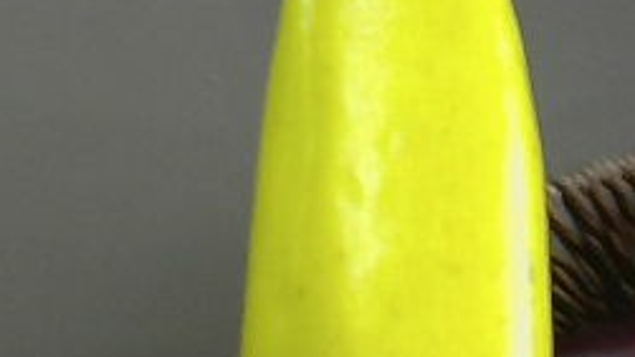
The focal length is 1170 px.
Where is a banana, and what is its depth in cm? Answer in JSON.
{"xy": [398, 350], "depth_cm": 12.1}
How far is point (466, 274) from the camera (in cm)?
12.4
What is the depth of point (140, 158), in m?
0.42
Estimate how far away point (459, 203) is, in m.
0.13
